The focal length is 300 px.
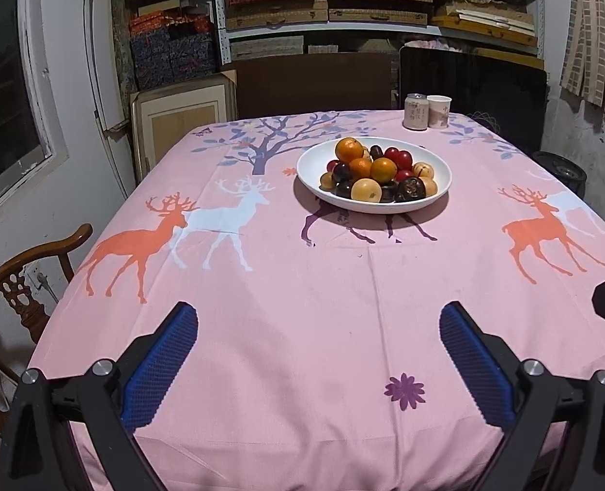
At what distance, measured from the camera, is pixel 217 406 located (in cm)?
21.4

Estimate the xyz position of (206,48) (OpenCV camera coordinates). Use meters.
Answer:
(-0.556, -1.082, 1.332)

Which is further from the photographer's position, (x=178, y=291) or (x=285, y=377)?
(x=178, y=291)

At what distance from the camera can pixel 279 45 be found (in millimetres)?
1309

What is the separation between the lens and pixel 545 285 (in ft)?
0.88

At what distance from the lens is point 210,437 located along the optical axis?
0.19m

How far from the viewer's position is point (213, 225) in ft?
1.35

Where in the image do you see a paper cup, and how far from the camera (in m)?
(439, 112), 0.665 m

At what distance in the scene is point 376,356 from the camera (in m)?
0.24

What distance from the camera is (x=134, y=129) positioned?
1434 mm

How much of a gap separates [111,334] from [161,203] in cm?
25.6

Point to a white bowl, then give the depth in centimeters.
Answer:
(439, 168), 46.5 centimeters

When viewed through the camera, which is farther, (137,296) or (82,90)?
(82,90)

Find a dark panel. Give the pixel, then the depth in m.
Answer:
[473,93], 1.254 m

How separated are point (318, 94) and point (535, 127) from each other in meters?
1.37

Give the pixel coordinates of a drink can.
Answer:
(415, 111)

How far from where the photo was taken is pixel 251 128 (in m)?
0.76

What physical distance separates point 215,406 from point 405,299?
20.9 centimetres

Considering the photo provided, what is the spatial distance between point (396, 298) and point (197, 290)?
21.5 centimetres

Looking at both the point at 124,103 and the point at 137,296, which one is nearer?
the point at 137,296

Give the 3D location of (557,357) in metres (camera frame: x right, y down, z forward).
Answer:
(0.246, 0.118, 0.196)

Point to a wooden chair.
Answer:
(7, 291)
